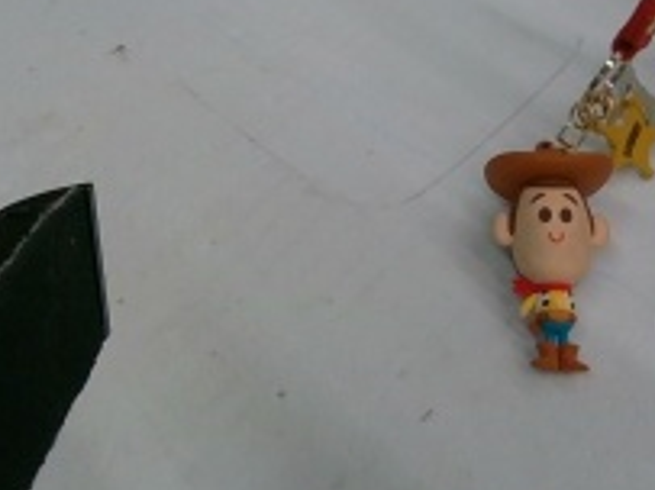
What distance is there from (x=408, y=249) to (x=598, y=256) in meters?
0.06

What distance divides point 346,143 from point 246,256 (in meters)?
0.06

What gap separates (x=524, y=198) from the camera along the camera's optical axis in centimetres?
22.5

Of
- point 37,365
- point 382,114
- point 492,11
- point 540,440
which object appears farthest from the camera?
point 492,11

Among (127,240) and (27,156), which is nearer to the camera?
(127,240)

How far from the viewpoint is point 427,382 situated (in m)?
0.22

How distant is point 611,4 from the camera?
0.998ft

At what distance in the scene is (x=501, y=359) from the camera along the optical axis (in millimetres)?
218

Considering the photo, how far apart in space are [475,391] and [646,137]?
11.1cm

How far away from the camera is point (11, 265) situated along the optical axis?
78mm

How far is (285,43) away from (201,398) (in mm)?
168

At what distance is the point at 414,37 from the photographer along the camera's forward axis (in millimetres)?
306

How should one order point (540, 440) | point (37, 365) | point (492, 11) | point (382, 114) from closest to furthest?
point (37, 365)
point (540, 440)
point (382, 114)
point (492, 11)

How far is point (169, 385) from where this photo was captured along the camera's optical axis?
225mm

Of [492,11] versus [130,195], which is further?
[492,11]

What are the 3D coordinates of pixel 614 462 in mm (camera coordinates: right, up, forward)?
(79, -60, 199)

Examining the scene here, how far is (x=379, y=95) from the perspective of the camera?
288 mm

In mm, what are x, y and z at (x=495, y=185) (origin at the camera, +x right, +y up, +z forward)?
(56, 20, 236)

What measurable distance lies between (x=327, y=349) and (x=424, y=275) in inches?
1.63

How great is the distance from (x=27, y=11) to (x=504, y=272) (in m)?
0.28

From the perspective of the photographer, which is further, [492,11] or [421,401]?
[492,11]

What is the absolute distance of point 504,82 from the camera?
284mm

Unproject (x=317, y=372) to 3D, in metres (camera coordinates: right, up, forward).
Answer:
(-0.003, -0.039, 0.222)
